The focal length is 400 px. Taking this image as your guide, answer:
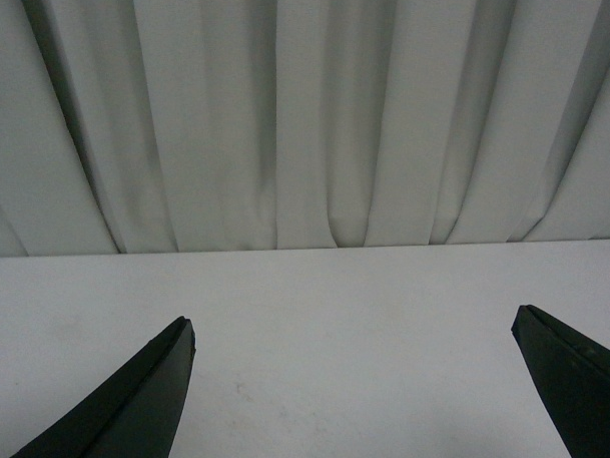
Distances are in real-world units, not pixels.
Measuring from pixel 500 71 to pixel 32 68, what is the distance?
0.50m

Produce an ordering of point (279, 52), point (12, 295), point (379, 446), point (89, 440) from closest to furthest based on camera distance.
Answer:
point (89, 440) < point (379, 446) < point (279, 52) < point (12, 295)

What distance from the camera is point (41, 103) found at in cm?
43.6

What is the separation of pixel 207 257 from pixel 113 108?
0.23 meters

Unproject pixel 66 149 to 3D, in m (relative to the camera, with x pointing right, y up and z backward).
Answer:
(-0.285, 0.095, -0.473)

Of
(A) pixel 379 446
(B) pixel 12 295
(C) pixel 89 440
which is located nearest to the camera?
(C) pixel 89 440

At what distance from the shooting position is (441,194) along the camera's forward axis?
0.53m

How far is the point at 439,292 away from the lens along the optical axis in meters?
0.51

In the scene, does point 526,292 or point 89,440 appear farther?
point 526,292

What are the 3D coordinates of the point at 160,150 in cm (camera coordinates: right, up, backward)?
(-17.2, 9.3, -47.4)

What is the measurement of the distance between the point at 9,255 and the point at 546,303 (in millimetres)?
739

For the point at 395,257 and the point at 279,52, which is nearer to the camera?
the point at 279,52

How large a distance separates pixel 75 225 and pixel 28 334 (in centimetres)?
15.5

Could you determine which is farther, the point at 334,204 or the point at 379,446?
the point at 334,204

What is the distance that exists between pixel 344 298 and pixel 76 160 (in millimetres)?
372

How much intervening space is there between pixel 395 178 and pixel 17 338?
0.48m

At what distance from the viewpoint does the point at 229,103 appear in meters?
0.45

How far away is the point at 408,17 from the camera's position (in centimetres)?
39.2

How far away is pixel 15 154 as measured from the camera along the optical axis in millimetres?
470

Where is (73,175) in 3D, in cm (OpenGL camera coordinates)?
(-28.9, 6.6, -49.4)

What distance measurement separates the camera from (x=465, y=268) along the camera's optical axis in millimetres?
553

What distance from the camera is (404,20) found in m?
0.39

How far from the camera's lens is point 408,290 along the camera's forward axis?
0.52 metres
